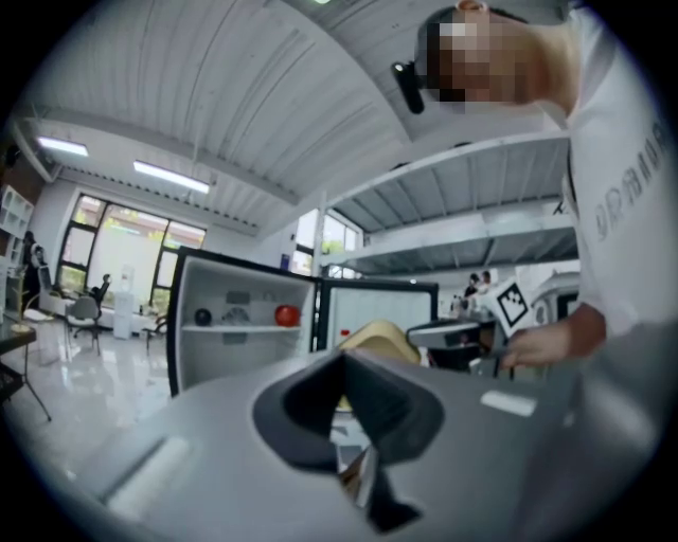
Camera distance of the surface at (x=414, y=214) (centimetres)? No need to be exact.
114cm
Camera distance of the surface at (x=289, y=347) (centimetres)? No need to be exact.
55cm
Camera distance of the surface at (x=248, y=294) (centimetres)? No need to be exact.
56cm
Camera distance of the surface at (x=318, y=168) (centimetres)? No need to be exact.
197cm
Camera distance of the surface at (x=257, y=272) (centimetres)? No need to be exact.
40cm
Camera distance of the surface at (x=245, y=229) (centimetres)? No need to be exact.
357cm
